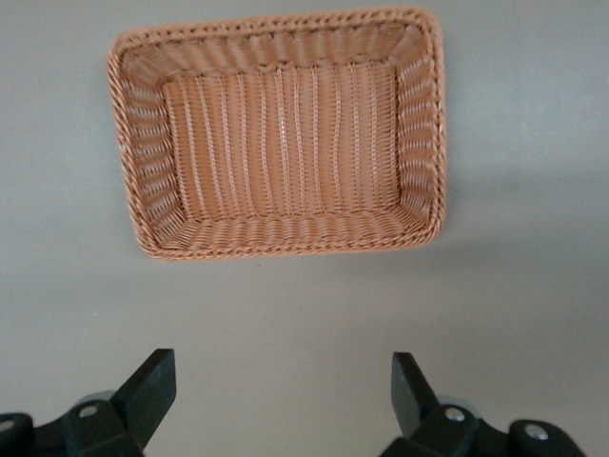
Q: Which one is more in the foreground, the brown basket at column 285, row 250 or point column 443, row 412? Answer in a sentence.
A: Of the brown basket at column 285, row 250 and point column 443, row 412, the lower depth value goes to point column 443, row 412.
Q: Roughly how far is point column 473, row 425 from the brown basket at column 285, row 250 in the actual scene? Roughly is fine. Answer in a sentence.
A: The vector from point column 473, row 425 to the brown basket at column 285, row 250 has a length of 13 inches.
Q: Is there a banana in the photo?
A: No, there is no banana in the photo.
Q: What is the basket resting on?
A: A plain grey surface
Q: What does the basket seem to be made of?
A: Woven wicker or rattan
